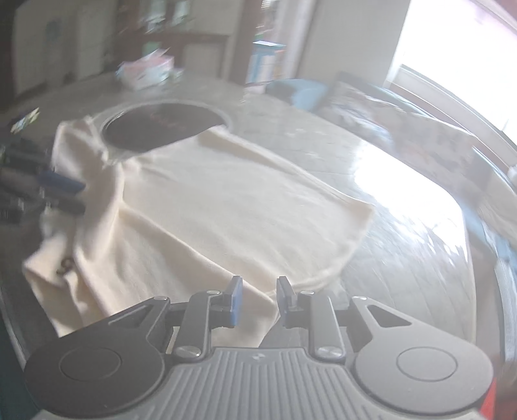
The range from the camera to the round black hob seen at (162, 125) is thirty-nine centimetres.
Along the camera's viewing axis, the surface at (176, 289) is fifteen centimetres out.
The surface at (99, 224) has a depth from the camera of eighteen centimetres.
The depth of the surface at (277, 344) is sixteen centimetres.
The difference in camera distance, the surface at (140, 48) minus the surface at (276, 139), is two hundred thirteen centimetres.
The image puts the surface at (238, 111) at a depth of forty-nine centimetres.
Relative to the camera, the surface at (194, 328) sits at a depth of seven centimetres.
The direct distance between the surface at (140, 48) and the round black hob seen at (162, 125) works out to three hundred sixty-six centimetres.
